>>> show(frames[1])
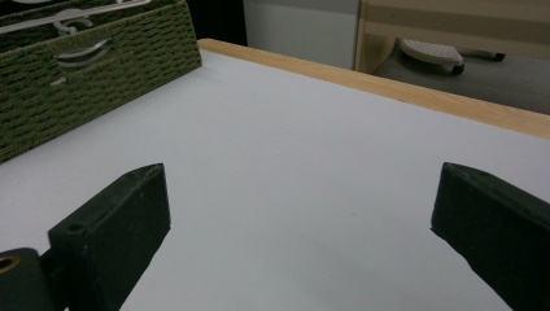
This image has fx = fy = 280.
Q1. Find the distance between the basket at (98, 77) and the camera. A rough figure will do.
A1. 17 inches

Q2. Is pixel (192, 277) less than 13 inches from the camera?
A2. yes

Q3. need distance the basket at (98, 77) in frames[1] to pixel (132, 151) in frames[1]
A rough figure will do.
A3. 6 inches

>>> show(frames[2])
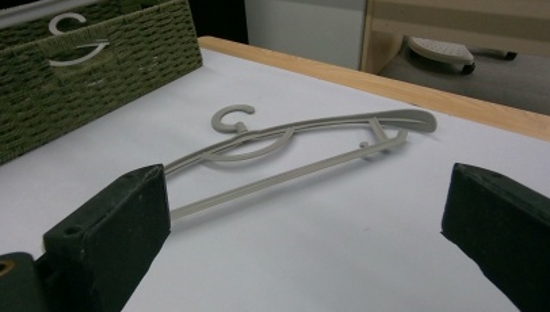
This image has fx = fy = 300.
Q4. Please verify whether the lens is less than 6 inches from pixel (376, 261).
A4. no

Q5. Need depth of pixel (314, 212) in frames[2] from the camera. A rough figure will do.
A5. 11 inches

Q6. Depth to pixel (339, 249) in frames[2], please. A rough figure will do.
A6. 10 inches

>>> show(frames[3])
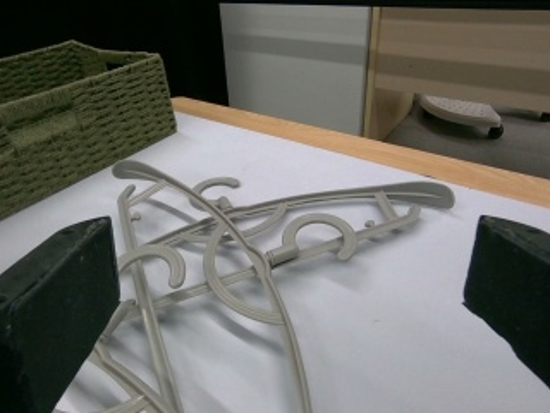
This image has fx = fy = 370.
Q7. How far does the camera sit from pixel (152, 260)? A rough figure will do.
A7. 14 inches

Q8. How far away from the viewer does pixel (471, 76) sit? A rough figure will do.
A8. 51 inches

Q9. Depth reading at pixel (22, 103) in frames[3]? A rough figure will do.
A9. 16 inches

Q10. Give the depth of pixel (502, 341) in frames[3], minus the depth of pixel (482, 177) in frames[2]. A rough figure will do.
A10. 7 inches

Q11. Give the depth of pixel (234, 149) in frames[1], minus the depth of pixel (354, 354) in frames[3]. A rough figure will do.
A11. 4 inches

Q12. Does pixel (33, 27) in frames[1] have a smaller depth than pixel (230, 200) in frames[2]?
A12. no

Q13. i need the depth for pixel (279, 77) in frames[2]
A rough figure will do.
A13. 19 inches

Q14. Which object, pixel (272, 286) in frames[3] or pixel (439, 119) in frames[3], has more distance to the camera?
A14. pixel (439, 119) in frames[3]

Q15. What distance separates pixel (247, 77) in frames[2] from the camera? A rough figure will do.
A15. 20 inches

